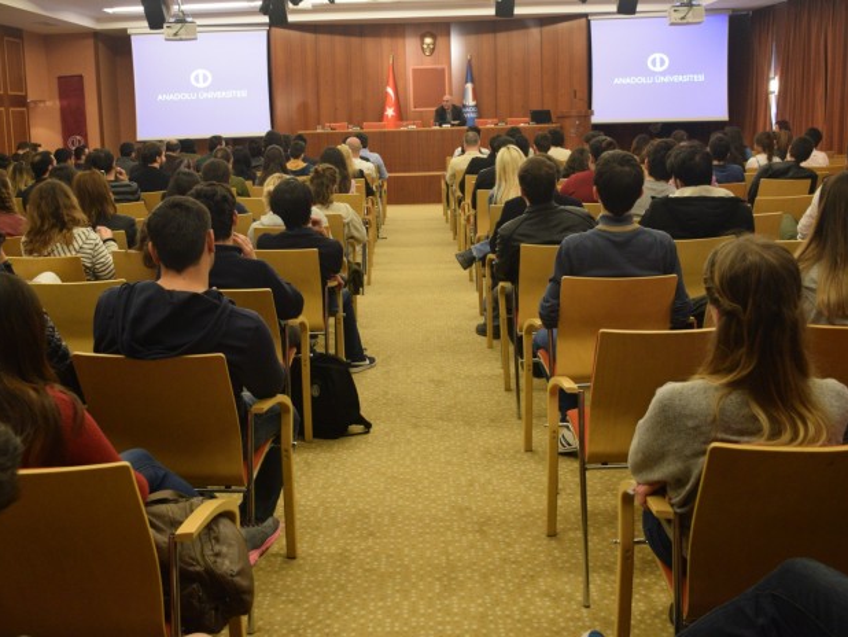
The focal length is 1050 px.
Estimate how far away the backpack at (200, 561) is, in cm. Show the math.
Opposite edges: (191, 497), (216, 633)
Actual size ≈ 29.4 cm
Size in the image = sqrt((216 - 191)^2 + (633 - 497)^2) = 138 px
Distance from the camera = focal length * actual size / size in the image = 1050 * 29.4 / 138 = 223.7 cm
